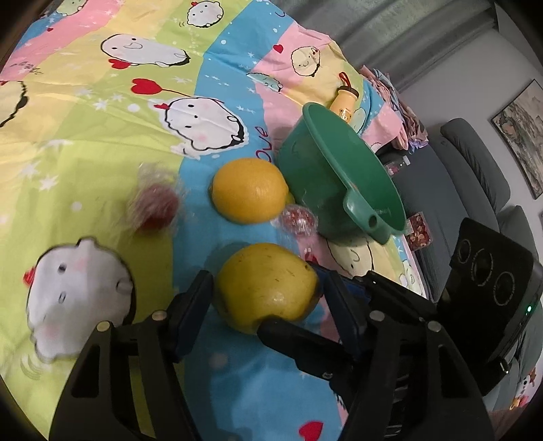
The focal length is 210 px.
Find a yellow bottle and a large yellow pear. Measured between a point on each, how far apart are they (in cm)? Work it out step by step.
Yellow bottle: pixel (346, 98), depth ≈ 47.6 cm
Large yellow pear: pixel (268, 285), depth ≈ 9.6 cm
Gap across the image ≈ 42.3 cm
Depth gap = 47.6 − 9.6 = 38.0 cm
Straight-line distance = √(gap across the image² + depth gap²) = √(42.3² + 38.0²) = 56.9 cm
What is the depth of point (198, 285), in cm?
9.6
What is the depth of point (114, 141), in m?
0.120
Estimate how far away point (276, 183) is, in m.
0.152
